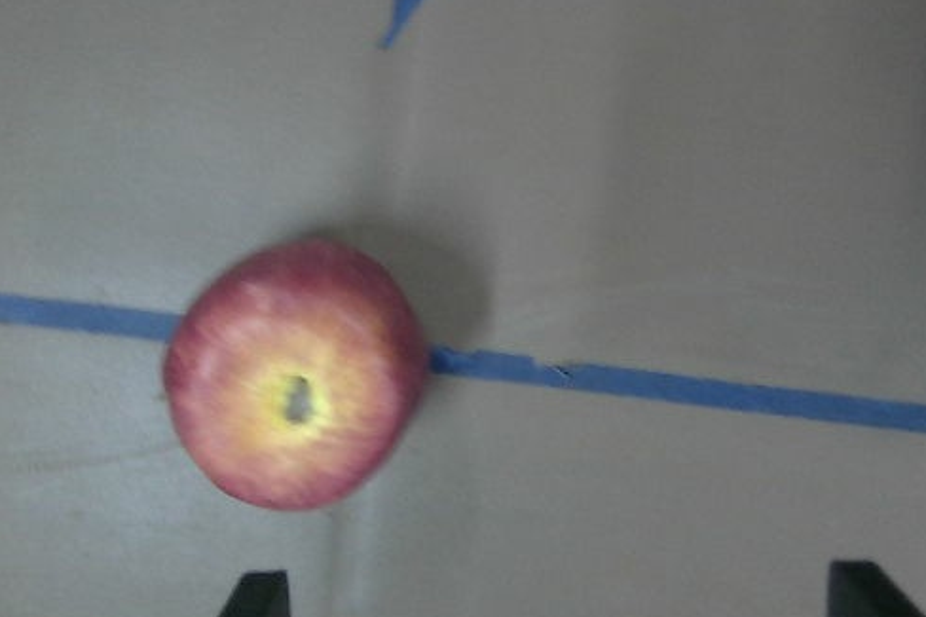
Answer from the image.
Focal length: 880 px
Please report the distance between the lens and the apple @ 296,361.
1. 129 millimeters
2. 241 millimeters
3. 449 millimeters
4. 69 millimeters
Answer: 2.
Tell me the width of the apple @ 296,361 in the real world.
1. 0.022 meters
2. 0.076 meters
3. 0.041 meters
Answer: 2.
